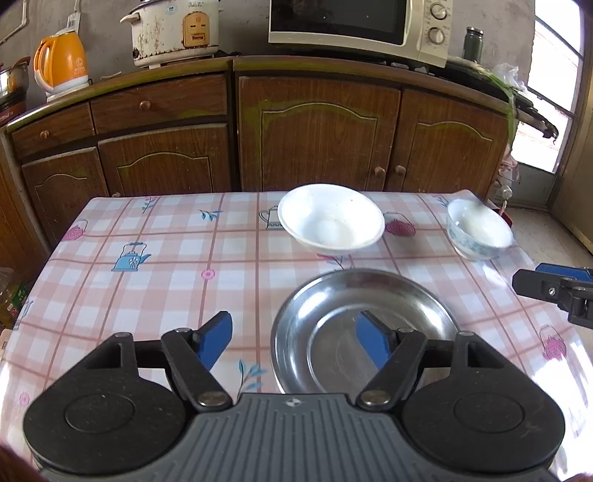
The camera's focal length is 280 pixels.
Pick the farther one: point column 391, row 365 or point column 212, row 78. Use a full sentence.

Comparing how far point column 391, row 365 and point column 212, row 78 are from the camera, the farther is point column 212, row 78.

Which one's further back, point column 368, row 110 or point column 327, row 349? Use a full sentence.

Given point column 368, row 110 and point column 327, row 349, the farther one from the lens is point column 368, row 110.

Between point column 327, row 349 and point column 383, row 132, what's the distance? Use millimetres. Roughly is fine. Use a full sentence.

Point column 327, row 349 and point column 383, row 132 are 527mm apart.

From this vantage point, how far off is point column 364, row 29? Use millimetres. Roughly is fine. Use a full sentence.

From where the picture was taken, point column 364, row 29 is about 479mm away.

Say the depth of point column 383, row 132. Use millimetres. Roughly is fine. Use a full sentence.

The z-distance from the camera to point column 383, row 132 is 590mm.

How far is point column 204, row 121 from me, looking through this camera? Use millimetres. Roughly is fine. Use a full sentence.

Seen from the camera, point column 204, row 121 lies at a depth of 573mm.

Judging from the image, how far is point column 368, row 110 from point column 212, row 78? Use millimetres. Roughly is fine. Use a full sentence.

The segment joining point column 368, row 110 and point column 212, row 78 has a length of 356mm.

